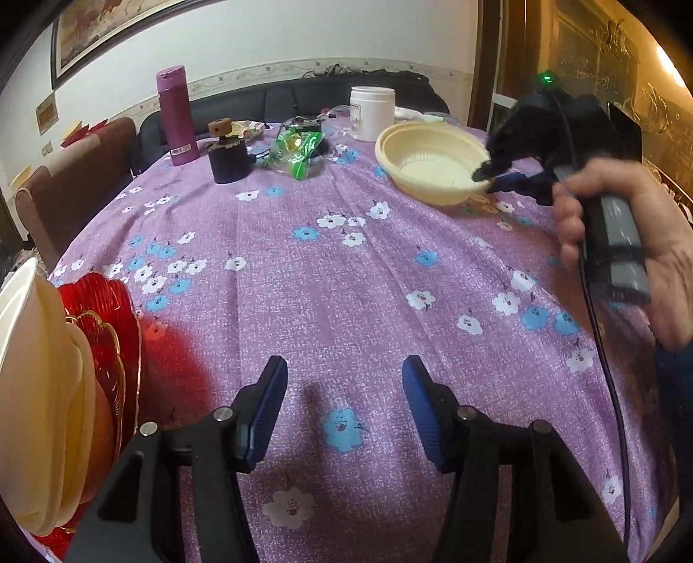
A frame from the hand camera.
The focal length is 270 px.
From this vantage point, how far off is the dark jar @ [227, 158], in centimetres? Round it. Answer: 31 cm
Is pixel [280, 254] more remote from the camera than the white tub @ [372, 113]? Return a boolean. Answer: false
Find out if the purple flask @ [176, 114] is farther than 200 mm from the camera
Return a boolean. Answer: true
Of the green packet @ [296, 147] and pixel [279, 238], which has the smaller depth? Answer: pixel [279, 238]
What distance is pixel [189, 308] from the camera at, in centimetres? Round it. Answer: 18 cm
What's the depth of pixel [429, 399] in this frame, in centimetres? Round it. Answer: 9 cm
